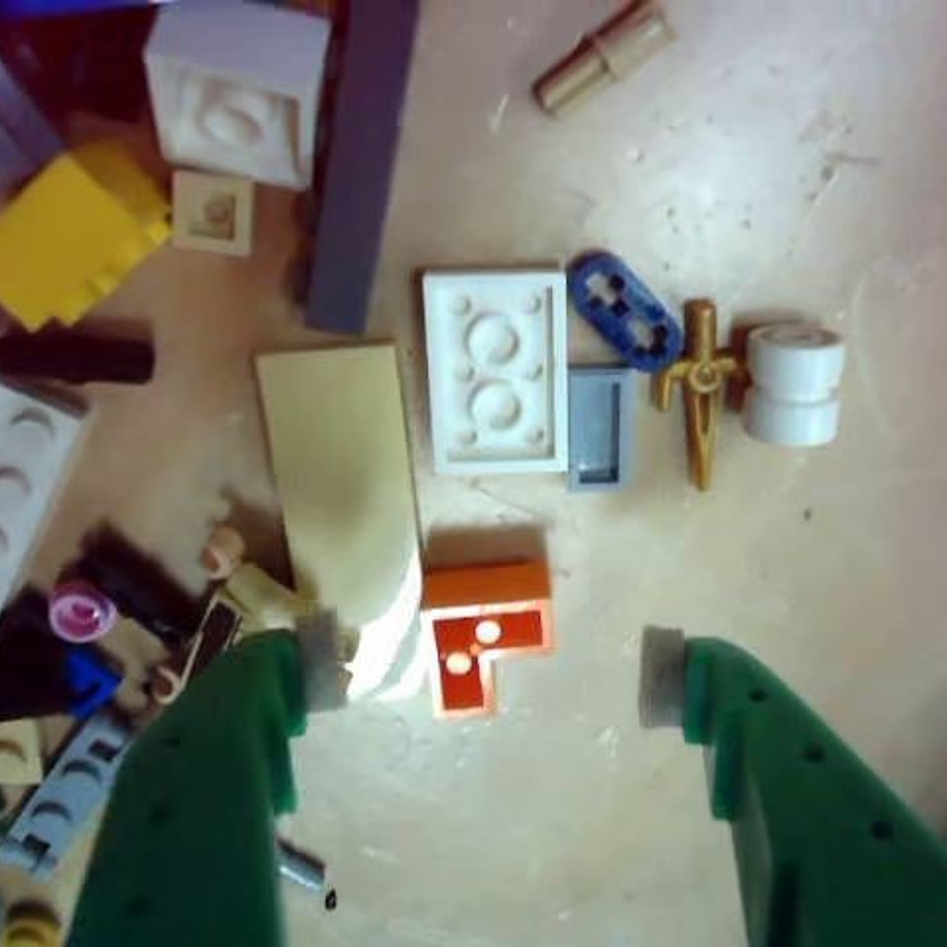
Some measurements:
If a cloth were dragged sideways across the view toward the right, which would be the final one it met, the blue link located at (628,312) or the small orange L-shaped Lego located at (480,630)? The blue link.
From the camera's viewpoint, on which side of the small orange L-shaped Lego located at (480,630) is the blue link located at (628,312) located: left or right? Right.
